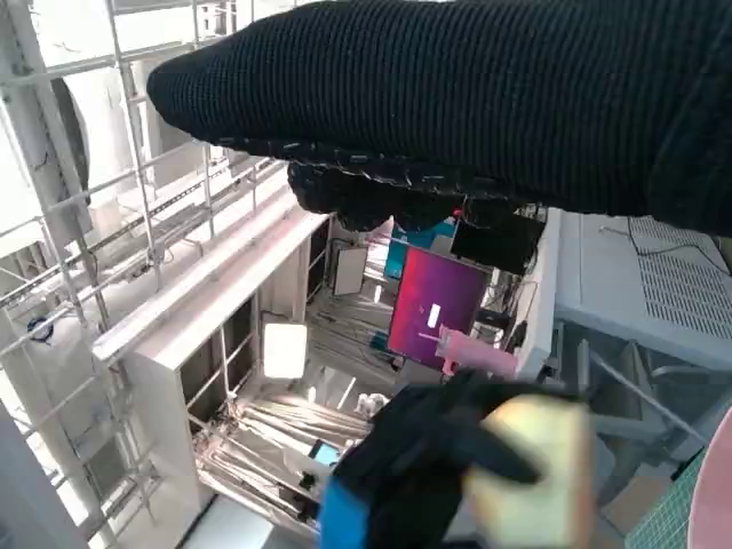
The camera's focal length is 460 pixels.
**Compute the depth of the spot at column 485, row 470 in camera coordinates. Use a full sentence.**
In camera coordinates, the spot at column 485, row 470 has a depth of 0.184m.

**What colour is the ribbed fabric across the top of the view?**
Black

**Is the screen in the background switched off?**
No, it is lit up with a purple and reddish display.

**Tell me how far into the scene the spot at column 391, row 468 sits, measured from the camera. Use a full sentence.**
In this image, the depth of the spot at column 391, row 468 is roughly 0.196m.

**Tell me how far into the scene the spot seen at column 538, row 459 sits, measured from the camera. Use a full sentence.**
Relative to the camera, the spot seen at column 538, row 459 sits at a depth of 0.184m.

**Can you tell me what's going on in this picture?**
A tilted view of a cluttered indoor workspace shows black ribbed fabric across the top, a blurry dark shape near a pale yellowish object at the bottom, a lit screen, and white wire mesh on the left.

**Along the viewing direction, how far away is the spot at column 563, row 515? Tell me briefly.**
The spot at column 563, row 515 sits 0.173m from the camera.

